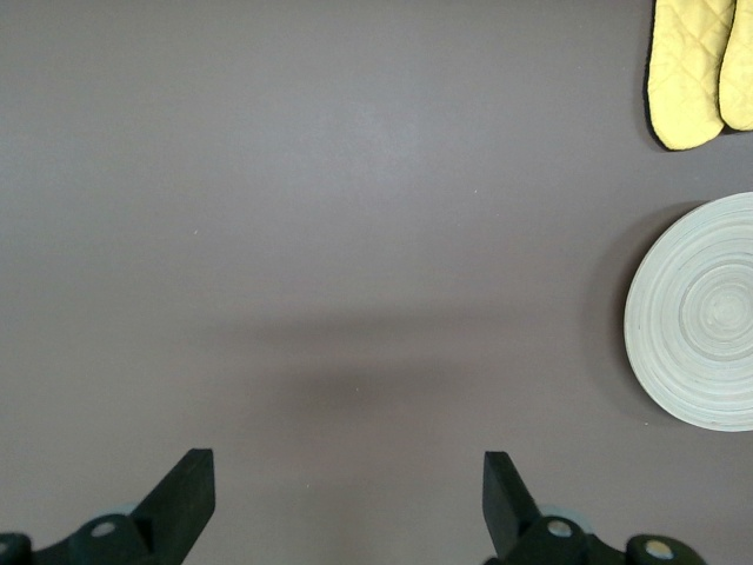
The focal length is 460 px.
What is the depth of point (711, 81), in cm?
53.2
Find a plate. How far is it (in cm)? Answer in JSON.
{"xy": [688, 308], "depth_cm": 56.7}
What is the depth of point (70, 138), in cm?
53.0
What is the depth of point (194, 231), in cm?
55.1
